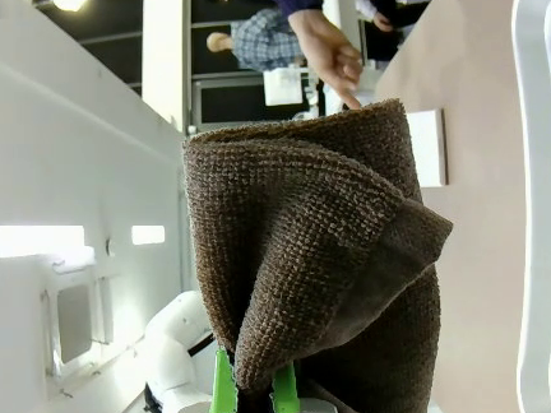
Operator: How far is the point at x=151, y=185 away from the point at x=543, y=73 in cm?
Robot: 483
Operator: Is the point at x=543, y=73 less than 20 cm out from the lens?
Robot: nope
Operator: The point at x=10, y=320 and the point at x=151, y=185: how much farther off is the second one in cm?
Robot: 267
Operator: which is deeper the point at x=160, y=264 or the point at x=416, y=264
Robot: point at x=160, y=264
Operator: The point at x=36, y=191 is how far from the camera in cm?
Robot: 262
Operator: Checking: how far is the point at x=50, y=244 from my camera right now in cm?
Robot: 275
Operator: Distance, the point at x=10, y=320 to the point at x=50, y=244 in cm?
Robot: 66
